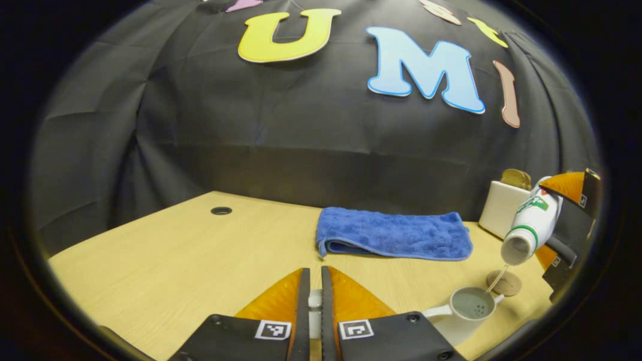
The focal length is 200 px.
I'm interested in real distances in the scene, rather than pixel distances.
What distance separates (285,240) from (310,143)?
12.92 inches

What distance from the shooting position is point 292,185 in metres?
0.605

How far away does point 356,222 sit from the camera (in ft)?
1.427

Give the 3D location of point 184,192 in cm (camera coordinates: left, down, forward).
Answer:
(56.3, 5.0, 65.7)

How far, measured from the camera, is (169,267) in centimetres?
20.5

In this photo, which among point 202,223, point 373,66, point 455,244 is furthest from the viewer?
point 373,66

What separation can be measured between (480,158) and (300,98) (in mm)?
633

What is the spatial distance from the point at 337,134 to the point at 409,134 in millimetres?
215

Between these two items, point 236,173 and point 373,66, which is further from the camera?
point 236,173

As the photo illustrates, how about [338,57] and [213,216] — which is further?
[338,57]

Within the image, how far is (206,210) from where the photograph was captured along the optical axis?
477 millimetres

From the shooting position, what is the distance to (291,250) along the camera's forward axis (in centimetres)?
33.7

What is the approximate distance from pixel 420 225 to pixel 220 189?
65.9 centimetres

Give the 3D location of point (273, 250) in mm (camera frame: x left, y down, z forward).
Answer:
(87, 146, 331)

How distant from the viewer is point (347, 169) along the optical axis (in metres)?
0.569

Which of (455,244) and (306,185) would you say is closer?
(455,244)

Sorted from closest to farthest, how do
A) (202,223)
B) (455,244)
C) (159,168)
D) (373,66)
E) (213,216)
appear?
(455,244), (202,223), (213,216), (373,66), (159,168)

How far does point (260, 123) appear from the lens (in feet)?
1.859

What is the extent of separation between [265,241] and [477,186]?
0.685m

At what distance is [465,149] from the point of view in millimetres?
493

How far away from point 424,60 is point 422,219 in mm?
572

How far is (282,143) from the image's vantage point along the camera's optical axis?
0.575m

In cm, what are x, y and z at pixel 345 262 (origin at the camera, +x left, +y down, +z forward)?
(-4.4, 16.4, 31.6)
